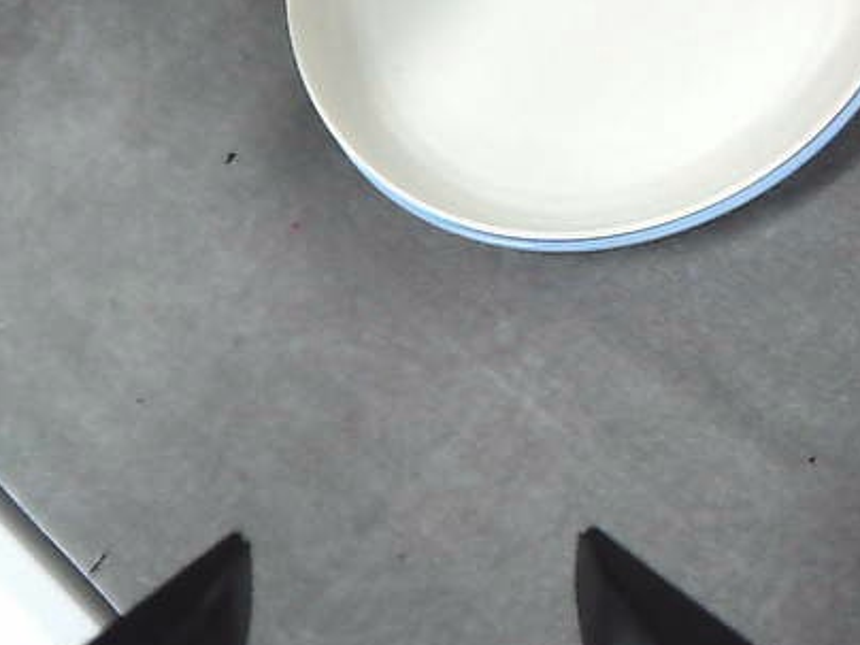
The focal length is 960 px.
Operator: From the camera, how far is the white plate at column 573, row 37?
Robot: 330 mm.
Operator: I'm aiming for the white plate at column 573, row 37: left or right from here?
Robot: Right.
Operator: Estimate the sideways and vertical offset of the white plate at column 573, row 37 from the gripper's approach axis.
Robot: 56 mm to the right, then 48 mm up.
